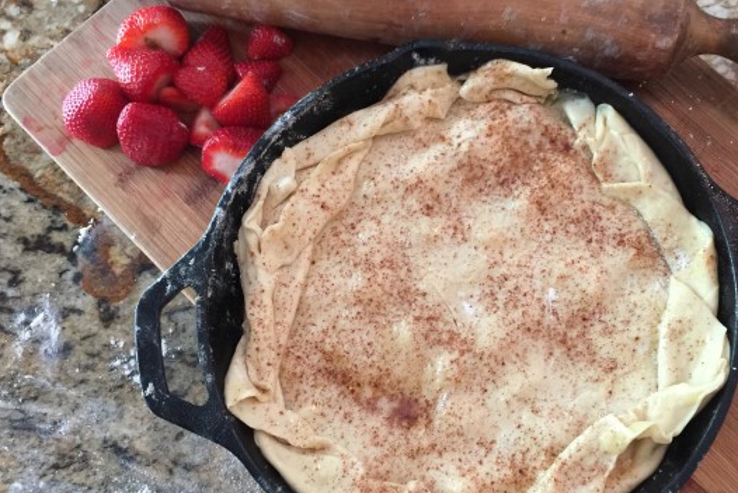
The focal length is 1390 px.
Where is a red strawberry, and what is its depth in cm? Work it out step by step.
Position in the image: (155, 30)
Edges: (118, 27), (188, 33)
Size in pixels = sqrt((188 - 118)^2 + (33 - 27)^2) = 70 px
Actual size: about 4.1 cm
Distance = focal length * actual size / size in pixels = 1390 * 4.1 / 70 = 81.4 cm
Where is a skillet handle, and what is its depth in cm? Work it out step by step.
Position in the image: (156, 356)
Edges: (164, 273), (188, 430)
Size in pixels = sqrt((188 - 164)^2 + (430 - 273)^2) = 159 px
Actual size: about 8.3 cm
Distance = focal length * actual size / size in pixels = 1390 * 8.3 / 159 = 72.6 cm
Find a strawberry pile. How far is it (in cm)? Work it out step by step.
Position in the image: (180, 93)
Edges: (62, 104), (278, 79)
Size in pixels = sqrt((278 - 62)^2 + (104 - 79)^2) = 217 px
Actual size: about 12.7 cm
Distance = focal length * actual size / size in pixels = 1390 * 12.7 / 217 = 81.4 cm
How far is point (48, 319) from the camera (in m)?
0.87
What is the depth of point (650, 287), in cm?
75.8
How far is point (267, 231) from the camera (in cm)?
75.0
